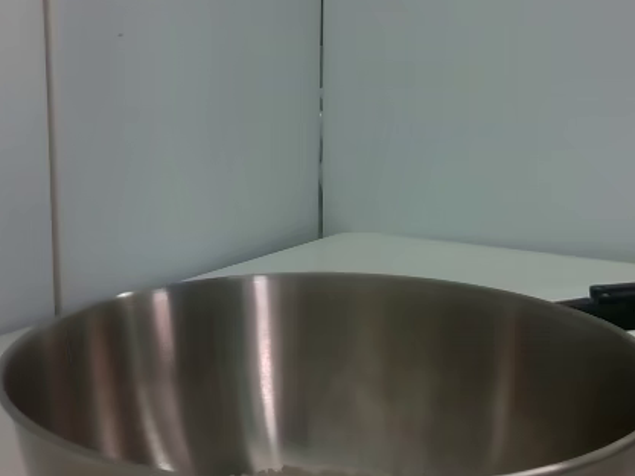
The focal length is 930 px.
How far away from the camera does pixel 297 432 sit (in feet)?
1.325

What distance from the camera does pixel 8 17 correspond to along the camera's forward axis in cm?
60.9

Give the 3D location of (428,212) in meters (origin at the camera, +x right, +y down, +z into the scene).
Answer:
(0.115, -0.027, 0.979)

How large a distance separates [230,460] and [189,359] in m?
0.046

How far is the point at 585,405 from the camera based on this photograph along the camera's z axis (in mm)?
336

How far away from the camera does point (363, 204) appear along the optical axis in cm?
101.0

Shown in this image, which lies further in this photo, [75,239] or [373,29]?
[373,29]

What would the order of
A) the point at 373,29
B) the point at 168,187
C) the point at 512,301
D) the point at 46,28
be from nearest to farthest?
the point at 512,301 < the point at 46,28 < the point at 168,187 < the point at 373,29

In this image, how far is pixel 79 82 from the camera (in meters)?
0.676

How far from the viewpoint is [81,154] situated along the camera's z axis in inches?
27.21

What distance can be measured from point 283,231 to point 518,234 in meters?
0.235

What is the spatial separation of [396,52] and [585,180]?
222 millimetres

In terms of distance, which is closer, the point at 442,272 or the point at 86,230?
the point at 86,230

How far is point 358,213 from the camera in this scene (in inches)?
40.01

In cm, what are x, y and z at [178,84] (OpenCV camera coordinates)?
(-11.7, -13.1, 77.6)

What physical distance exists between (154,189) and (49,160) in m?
0.124

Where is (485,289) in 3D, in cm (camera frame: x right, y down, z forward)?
(6.9, 2.1, 39.2)

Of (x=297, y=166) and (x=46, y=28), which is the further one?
(x=297, y=166)

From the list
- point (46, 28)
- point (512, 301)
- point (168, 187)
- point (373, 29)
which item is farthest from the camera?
point (373, 29)

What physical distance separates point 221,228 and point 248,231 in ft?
0.157

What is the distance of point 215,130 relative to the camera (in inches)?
32.79

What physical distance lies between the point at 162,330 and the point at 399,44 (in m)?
0.619

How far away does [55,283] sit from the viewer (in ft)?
2.280
